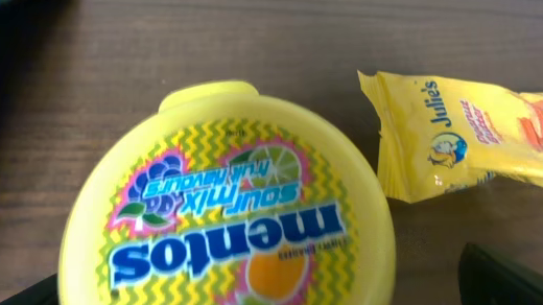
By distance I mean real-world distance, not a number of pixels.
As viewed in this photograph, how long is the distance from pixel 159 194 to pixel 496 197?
0.497ft

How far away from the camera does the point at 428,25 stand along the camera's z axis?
19.2 cm

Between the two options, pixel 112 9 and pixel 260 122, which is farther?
pixel 112 9

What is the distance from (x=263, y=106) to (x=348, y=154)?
0.020 m

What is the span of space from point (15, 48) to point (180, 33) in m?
0.083

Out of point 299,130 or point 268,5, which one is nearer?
point 299,130

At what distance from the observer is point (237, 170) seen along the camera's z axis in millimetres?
65

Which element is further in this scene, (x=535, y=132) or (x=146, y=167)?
(x=535, y=132)

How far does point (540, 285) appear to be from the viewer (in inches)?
2.62

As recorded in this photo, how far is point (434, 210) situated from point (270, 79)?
10.0 cm

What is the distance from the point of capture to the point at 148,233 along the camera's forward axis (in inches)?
2.38

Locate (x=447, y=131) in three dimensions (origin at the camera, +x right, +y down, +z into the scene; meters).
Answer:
(0.066, -0.008, 0.123)

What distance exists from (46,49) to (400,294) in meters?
0.206

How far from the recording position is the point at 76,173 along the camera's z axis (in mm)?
153

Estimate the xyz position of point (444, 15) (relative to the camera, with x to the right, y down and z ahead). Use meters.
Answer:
(0.104, -0.082, 0.195)

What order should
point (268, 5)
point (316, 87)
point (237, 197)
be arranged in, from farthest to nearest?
point (268, 5) → point (316, 87) → point (237, 197)

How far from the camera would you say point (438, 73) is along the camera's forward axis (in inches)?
7.00

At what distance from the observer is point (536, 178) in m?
0.130

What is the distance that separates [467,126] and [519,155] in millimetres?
21

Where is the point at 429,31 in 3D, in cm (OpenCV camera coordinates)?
(9.2, -7.0, 19.0)

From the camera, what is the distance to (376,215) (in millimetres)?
62

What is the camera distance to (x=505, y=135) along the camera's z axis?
0.416ft

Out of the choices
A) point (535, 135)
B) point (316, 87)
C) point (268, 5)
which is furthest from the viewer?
point (268, 5)
